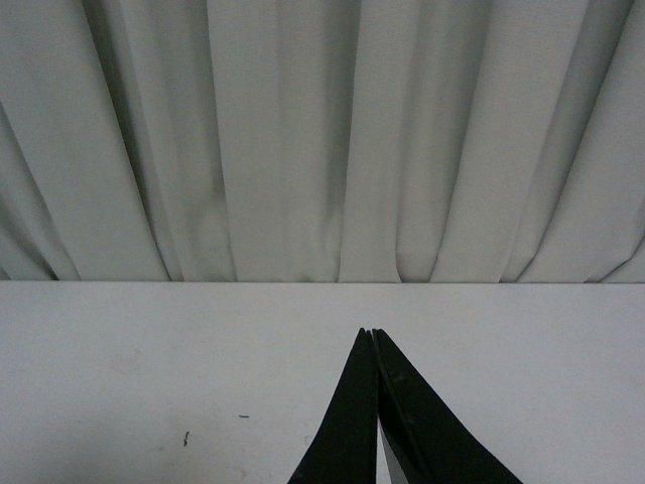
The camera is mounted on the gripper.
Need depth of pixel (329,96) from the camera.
around 40.4 centimetres

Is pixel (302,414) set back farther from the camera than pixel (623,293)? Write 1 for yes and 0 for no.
0

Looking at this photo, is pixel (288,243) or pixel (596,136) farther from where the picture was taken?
pixel (288,243)

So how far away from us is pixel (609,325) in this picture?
around 47.3 centimetres

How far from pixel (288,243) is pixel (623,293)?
around 44.2 centimetres

